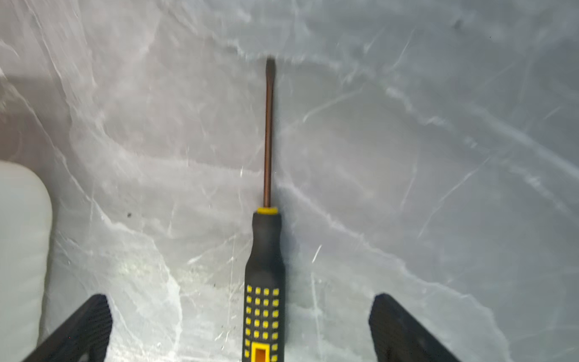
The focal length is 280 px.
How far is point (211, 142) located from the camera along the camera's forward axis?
20.2 centimetres

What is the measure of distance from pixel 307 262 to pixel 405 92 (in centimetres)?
12.4

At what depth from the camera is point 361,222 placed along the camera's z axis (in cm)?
19.7

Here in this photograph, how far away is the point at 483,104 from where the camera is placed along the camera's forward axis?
0.647 ft

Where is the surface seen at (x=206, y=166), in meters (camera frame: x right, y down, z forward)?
(-0.061, -0.010, 0.202)

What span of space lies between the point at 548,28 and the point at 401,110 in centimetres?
9.9

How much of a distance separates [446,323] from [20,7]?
40.9 centimetres

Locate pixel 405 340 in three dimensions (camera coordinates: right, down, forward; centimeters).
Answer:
(3.0, 3.9, 8.5)

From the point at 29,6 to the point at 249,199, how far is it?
10.33 inches

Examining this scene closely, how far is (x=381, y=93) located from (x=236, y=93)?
0.100 meters

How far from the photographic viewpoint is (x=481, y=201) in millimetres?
196

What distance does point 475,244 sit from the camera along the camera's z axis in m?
0.196

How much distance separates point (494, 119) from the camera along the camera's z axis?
0.646 feet

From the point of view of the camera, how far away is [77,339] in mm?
74

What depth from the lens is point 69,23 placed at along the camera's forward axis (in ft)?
0.699

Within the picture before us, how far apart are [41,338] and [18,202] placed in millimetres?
110

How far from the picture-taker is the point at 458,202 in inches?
7.72

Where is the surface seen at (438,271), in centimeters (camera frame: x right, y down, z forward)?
(8.9, 5.0, 19.6)
